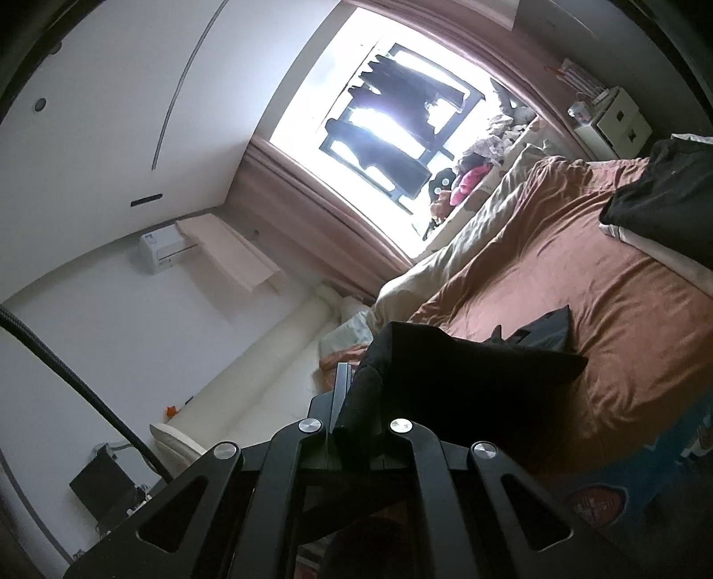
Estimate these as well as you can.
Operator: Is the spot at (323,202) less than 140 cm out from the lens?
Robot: No.
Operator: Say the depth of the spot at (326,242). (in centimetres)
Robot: It's about 224.2 cm away.
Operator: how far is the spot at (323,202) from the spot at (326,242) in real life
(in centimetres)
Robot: ~32.2 cm
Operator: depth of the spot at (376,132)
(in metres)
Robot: 2.179 m, roughly.
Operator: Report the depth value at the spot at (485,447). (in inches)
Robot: Maybe 2.9 in.
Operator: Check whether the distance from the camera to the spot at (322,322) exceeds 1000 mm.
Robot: Yes.
